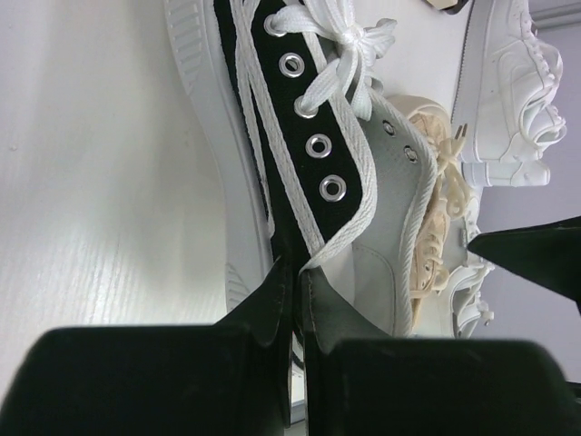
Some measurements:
Check whether the distance from the camera to pixel [14, 213] is below 8cm.
no
At what distance from the camera does pixel [336, 247] appear? Round it.
12cm
Pixel [22, 351] or pixel [329, 262], farther from camera?
pixel [22, 351]
Please tell me the depth of pixel [489, 177] as seen from the camera. Round it.
55cm
